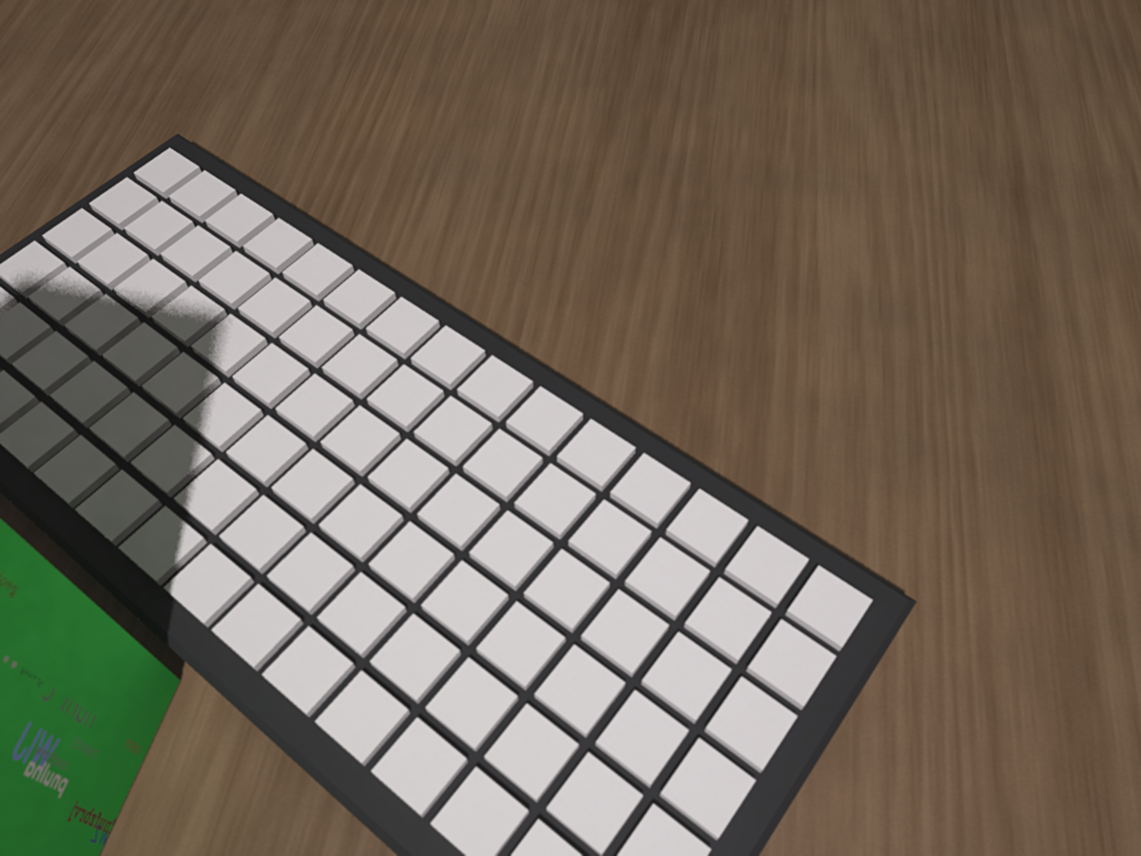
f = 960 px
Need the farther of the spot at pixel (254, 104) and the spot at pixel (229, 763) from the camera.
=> The spot at pixel (254, 104)
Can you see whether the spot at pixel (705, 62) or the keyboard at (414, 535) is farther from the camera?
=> The spot at pixel (705, 62)
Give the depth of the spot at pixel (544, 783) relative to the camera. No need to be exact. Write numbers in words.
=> Twenty-two centimetres
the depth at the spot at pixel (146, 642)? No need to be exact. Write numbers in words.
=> Twenty-six centimetres
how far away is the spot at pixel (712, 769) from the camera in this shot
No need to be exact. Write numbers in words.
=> Twenty-three centimetres
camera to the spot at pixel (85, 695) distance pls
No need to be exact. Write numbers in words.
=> Twenty-one centimetres
